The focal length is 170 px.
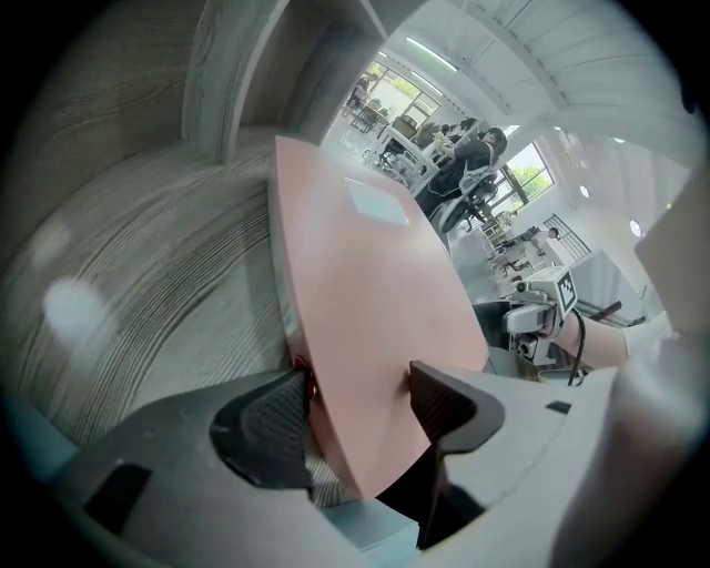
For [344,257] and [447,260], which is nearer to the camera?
[344,257]

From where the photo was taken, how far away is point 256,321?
4.81 inches

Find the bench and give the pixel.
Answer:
(133,290)

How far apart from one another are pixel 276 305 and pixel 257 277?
3.1 cm

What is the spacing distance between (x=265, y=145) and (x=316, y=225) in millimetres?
264

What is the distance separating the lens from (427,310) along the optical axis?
0.403 feet

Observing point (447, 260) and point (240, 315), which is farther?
point (447, 260)

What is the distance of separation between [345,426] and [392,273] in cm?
10.0

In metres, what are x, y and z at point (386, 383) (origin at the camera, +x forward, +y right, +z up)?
(0.090, 0.018, -0.061)

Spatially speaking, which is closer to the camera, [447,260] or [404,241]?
[404,241]

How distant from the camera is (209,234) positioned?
0.410 feet

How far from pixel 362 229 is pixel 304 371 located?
0.101 meters

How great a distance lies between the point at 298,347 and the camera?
8.9cm

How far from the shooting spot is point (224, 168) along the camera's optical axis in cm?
16.0

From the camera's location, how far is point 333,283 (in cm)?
9.8

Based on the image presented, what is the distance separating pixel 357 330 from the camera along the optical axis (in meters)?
0.095

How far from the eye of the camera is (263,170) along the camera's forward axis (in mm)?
194

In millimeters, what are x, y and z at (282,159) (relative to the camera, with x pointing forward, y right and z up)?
(114, -62, 102)
